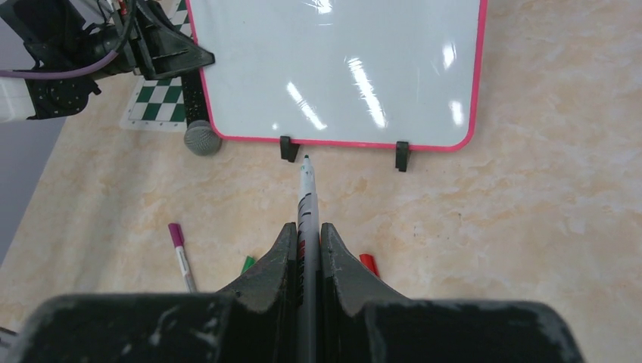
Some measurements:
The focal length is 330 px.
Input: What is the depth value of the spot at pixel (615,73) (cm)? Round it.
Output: ~35 centimeters
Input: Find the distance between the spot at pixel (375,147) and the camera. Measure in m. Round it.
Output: ~0.42 meters
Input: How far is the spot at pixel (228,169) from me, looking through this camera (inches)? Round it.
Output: ~19 inches
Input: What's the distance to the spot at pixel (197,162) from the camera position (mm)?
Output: ~519 millimeters
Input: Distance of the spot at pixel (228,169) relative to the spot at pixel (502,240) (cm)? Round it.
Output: ~37 centimeters
